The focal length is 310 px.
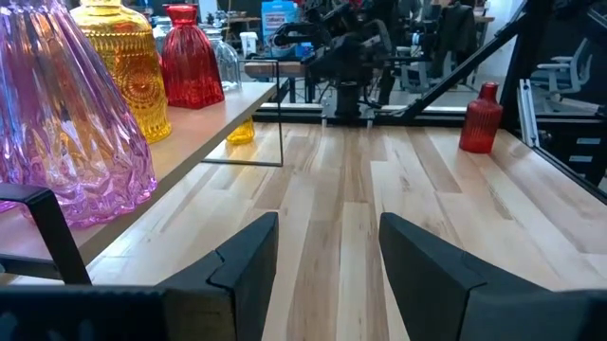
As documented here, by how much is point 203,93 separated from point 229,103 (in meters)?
0.032

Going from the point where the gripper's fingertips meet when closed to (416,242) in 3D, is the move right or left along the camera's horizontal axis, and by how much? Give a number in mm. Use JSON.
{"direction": "right", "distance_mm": 19}

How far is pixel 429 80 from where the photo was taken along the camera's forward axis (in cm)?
303.3

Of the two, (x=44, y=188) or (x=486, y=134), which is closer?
(x=44, y=188)

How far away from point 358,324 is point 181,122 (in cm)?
25.5

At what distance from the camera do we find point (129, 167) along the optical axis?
0.539ft

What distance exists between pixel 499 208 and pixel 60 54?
0.483 metres

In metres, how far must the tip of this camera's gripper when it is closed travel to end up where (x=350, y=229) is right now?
0.285

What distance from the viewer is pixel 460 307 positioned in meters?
0.062

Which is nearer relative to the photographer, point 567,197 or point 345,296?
point 345,296

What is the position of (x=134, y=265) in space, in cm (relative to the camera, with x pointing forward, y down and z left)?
(33.6, 10.2, 18.9)

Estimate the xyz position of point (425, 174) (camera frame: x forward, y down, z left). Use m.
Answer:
(0.514, 0.003, -0.201)

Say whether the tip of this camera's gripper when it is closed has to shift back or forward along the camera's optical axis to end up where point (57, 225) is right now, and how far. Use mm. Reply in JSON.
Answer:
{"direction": "forward", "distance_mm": 21}

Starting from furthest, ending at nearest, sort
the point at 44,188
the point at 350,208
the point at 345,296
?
the point at 350,208 > the point at 345,296 > the point at 44,188

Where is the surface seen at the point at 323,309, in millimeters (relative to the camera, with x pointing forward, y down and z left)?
(281, 125, -17)

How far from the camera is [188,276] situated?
6.2cm

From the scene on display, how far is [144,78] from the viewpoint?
24.4 centimetres

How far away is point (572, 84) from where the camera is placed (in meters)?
3.141

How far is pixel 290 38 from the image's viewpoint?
1.774 meters

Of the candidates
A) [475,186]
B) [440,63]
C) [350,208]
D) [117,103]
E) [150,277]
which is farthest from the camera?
[440,63]

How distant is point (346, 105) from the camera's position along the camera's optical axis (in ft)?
2.393

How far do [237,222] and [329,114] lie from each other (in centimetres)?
43.7

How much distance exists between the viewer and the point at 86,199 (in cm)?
15.1

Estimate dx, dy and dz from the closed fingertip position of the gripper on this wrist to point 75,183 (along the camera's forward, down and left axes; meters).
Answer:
(0.037, -0.014, 0.121)

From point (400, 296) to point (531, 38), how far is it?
742mm

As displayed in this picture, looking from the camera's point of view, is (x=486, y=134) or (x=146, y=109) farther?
(x=486, y=134)

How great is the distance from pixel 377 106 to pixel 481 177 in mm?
329
